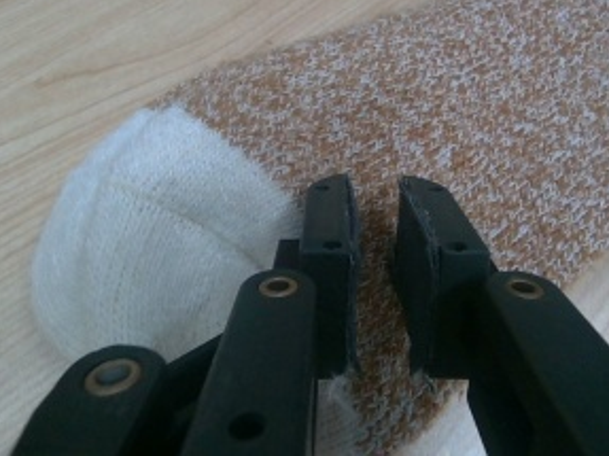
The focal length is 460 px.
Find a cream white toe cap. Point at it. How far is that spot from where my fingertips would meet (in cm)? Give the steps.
Where the fingertips would meet: at (370, 232), depth: about 11.4 cm
Cream white toe cap: at (151, 238), depth: about 9.7 cm
Forward = object depth - fingertip depth = 9.7 - 11.4 = -1.7 cm
Right of the fingertips: about -4.8 cm
Down from the fingertips: about 0.0 cm
Distance = sqrt(forward^2 + right^2 + down^2) = sqrt((-1.7)^2 + (-4.8)^2 + 0.0^2) = 5.1 cm
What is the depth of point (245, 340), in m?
0.06
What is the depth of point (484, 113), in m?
0.14
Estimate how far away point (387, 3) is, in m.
0.17
